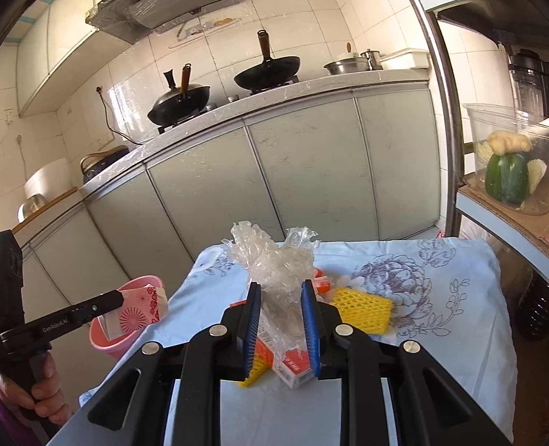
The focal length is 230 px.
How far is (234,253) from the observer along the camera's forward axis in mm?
158

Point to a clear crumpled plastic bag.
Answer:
(275, 259)

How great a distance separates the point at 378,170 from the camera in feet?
2.633

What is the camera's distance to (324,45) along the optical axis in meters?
1.019

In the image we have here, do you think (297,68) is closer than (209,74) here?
Yes

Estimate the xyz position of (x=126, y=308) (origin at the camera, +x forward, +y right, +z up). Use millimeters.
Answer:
(191, -160, -90)

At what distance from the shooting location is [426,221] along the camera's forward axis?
0.934 meters

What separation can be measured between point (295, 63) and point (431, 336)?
3.383ft

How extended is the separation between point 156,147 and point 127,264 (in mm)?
580

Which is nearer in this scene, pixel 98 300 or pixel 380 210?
pixel 98 300

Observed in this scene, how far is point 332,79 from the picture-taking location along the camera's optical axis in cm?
63.6

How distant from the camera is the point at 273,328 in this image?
5.18 inches

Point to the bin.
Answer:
[107,338]

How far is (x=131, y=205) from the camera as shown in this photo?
30.42 inches

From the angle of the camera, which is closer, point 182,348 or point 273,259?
point 182,348

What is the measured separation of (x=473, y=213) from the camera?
0.298 m

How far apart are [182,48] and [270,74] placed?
70.8 cm

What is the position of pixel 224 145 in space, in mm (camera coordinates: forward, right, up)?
(722, -168, 263)

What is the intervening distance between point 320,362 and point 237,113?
0.739 metres
